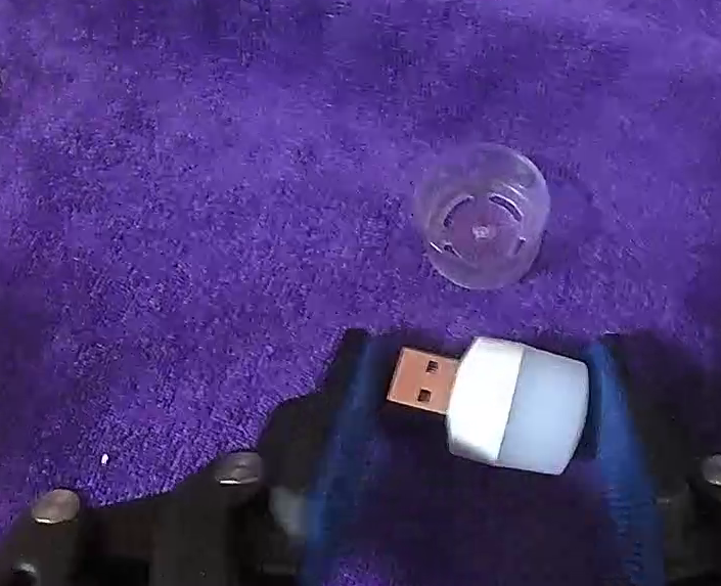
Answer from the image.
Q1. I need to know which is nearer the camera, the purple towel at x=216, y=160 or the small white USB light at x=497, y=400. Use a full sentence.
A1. Checking the purple towel at x=216, y=160 against the small white USB light at x=497, y=400, the one with less depth is the small white USB light.

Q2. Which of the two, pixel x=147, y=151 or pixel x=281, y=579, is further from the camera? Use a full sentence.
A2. When pixel x=147, y=151 and pixel x=281, y=579 are compared by camera distance, the farther is pixel x=147, y=151.

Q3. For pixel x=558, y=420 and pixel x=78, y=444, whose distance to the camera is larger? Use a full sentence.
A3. Of pixel x=558, y=420 and pixel x=78, y=444, the one sitting further away is pixel x=78, y=444.

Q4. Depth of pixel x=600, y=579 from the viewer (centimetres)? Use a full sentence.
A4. Pixel x=600, y=579 has a depth from the camera of 10.8 cm.

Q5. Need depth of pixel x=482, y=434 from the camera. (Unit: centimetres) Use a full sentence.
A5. The camera's distance to pixel x=482, y=434 comes out to 10.4 cm.

